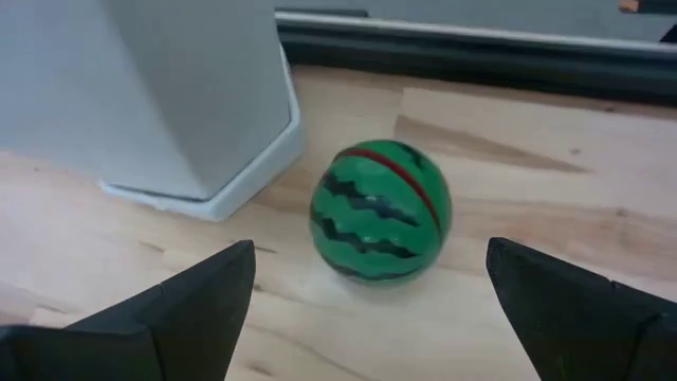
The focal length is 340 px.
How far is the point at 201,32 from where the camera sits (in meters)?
0.116

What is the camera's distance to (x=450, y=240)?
0.175 meters

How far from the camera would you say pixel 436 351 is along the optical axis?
0.157 meters

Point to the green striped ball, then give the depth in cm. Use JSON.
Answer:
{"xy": [378, 224], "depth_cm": 13.4}

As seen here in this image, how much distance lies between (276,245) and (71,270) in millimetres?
126

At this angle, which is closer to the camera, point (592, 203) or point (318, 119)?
point (592, 203)

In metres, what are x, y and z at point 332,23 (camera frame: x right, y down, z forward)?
(-0.005, -0.106, 0.216)

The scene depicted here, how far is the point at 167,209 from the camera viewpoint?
7.72 inches

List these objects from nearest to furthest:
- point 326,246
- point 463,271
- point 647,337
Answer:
point 647,337 → point 326,246 → point 463,271

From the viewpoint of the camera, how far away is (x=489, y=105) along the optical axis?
0.200 meters

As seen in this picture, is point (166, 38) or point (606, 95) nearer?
point (166, 38)

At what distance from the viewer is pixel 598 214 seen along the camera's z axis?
17.0 cm

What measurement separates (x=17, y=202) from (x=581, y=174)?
1.125 feet

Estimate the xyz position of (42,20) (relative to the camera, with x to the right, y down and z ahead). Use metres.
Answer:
(-0.076, -0.044, 0.088)

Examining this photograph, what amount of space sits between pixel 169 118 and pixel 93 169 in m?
0.076

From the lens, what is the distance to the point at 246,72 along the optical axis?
0.479ft

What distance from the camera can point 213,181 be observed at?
0.172 m

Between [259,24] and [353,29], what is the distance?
89mm
